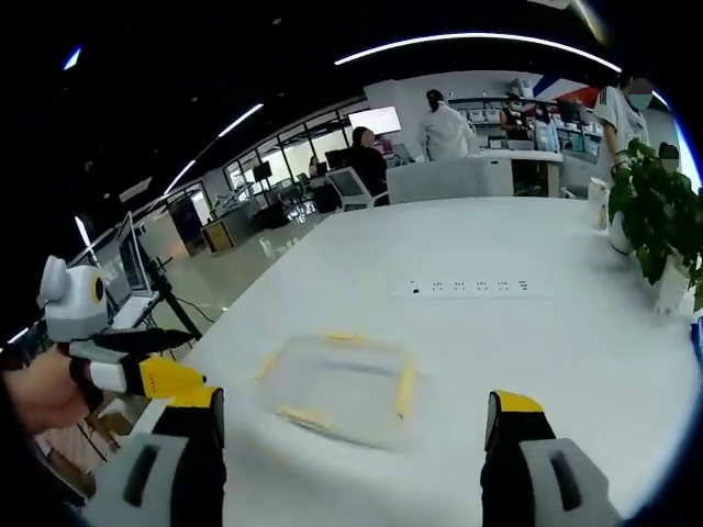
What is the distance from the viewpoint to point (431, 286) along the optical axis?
0.42 metres

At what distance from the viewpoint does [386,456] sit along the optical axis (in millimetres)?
197

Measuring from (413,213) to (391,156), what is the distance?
229.8cm

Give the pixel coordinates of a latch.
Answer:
[404,387]

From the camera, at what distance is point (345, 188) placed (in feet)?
6.95

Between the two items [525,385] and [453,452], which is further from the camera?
[525,385]

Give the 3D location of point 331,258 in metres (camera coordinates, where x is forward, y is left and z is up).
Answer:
(0.656, 0.064, 0.064)

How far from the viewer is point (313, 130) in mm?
4956

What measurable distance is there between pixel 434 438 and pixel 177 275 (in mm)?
6169

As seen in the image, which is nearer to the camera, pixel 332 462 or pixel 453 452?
pixel 453 452

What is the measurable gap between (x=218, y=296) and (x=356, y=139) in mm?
2532

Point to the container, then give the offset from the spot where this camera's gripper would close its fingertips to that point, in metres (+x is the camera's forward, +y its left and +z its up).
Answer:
(335, 379), offset (0.182, 0.037, -0.086)

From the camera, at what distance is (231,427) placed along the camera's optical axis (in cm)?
26.7

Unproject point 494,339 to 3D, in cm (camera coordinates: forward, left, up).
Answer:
(27.5, -19.9, -8.3)

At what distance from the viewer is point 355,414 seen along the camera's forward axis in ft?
0.83

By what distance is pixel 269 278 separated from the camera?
2.225 ft

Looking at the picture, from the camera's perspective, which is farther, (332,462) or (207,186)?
(207,186)

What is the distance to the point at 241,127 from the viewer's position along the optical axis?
414.7 cm

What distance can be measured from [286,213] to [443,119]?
13.624 feet
